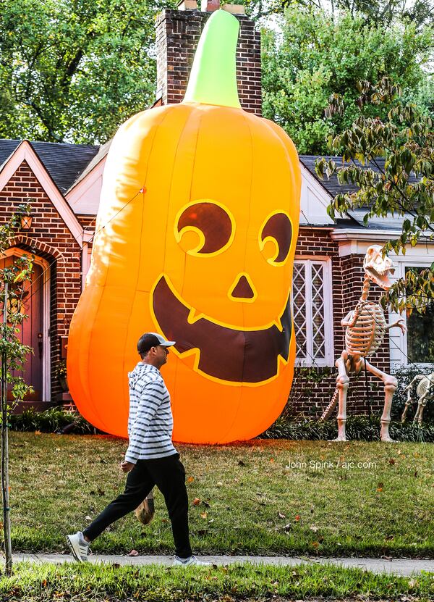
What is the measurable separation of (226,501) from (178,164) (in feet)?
14.8

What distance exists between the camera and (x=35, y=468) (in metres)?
9.68

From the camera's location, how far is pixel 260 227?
11406 mm

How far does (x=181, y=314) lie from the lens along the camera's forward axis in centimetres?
1102

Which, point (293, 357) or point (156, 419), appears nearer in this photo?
point (156, 419)

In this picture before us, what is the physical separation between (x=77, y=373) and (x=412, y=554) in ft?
17.2

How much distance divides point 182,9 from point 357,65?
13.4 metres

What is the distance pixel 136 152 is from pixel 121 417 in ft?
10.9

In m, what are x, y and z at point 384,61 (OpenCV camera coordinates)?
(5.21, -7.45, 28.25)

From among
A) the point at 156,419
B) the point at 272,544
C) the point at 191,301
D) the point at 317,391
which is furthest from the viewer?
the point at 317,391

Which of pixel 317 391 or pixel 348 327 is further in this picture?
pixel 317 391

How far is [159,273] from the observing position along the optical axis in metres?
11.1

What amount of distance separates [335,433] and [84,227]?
17.3 feet

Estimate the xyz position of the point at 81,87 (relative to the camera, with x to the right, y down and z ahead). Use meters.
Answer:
(-4.31, -6.77, 28.83)

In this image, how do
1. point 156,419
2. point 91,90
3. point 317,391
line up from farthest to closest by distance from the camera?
point 91,90 > point 317,391 > point 156,419

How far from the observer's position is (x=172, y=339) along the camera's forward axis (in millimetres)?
10938

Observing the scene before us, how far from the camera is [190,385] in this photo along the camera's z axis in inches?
429

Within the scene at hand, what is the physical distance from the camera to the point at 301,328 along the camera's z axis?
1636 cm

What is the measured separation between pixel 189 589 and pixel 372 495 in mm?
3902

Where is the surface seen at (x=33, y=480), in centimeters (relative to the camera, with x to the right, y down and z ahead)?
(-185, 181, 916)

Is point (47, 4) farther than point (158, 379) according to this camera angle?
Yes

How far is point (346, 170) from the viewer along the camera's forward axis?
773 centimetres

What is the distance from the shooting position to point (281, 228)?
11.7 meters
